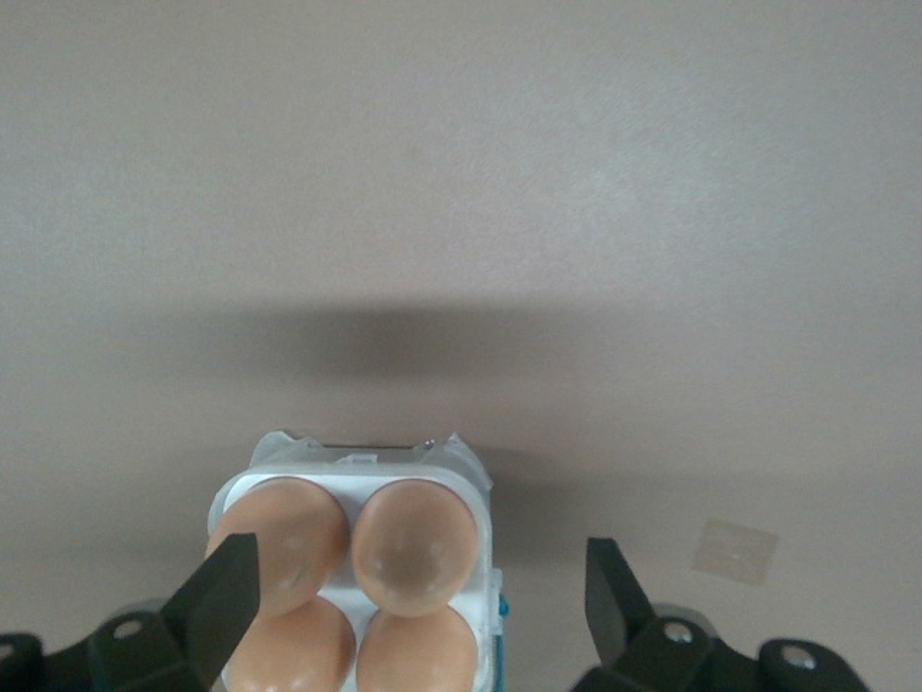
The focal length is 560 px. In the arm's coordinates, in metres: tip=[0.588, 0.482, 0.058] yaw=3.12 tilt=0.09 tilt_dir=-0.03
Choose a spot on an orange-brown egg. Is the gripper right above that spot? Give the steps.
Orange-brown egg: pixel (408, 655)
Where the gripper would land: (433, 534)
Error right in the picture ≈ -0.010 m
Error up in the picture ≈ -0.044 m
Picture right, in the arm's axes = (cos(yaw), sin(yaw)) = (cos(3.12), sin(3.12)) = (-1.000, 0.022)
Picture up, in the arm's axes = (-sin(yaw), cos(yaw)) = (-0.022, -1.000)
Move = error right × picture right + error up × picture up = -0.010 × (-1.000, 0.022) + (-0.044) × (-0.022, -1.000) = (0.011, 0.044) m
New position = tip + move = (0.588, 0.482) + (0.011, 0.044) = (0.599, 0.526) m
Distance to move = √(0.011² + 0.044²) = 0.045 m
Lined up (within 0.02 m)? 0.045 ≥ 0.02, so no
